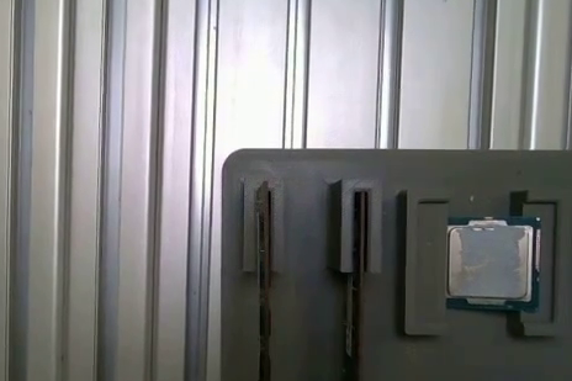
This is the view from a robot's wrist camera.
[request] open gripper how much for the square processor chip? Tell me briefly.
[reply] I'd put it at 1.3 inches.
